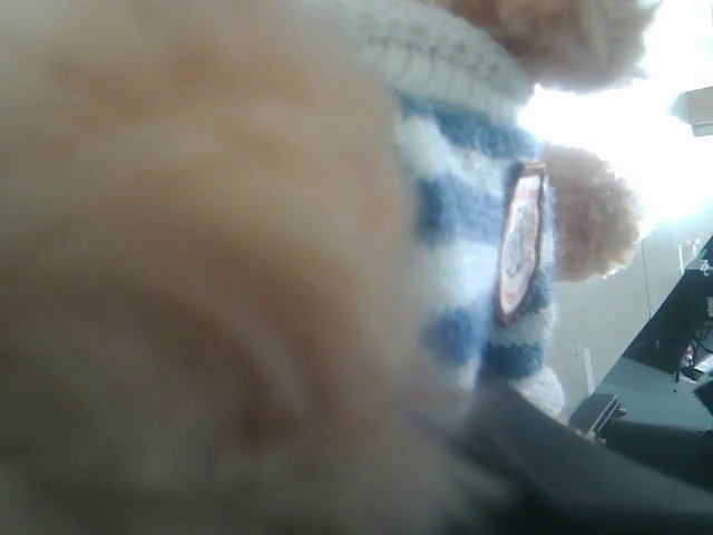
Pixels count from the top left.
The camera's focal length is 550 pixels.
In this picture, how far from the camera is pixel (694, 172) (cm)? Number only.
112.0
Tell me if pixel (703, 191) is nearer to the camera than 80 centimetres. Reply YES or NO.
NO
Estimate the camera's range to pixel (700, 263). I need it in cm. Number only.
100.3
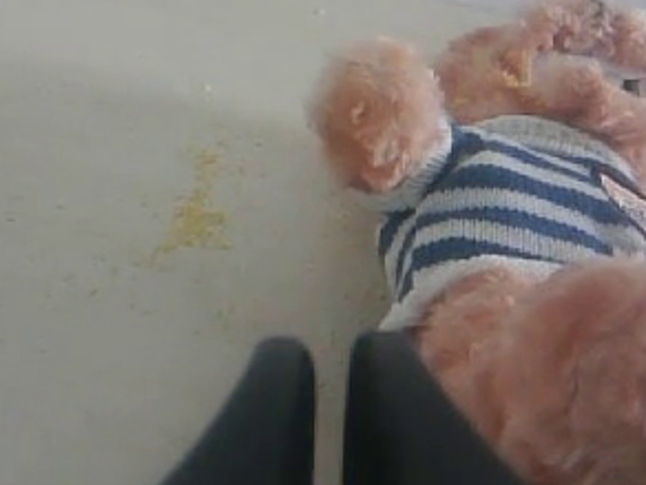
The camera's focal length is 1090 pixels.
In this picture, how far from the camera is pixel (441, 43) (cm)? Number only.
62.9
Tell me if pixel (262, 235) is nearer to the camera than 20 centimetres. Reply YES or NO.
NO
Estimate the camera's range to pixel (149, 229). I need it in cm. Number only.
43.5
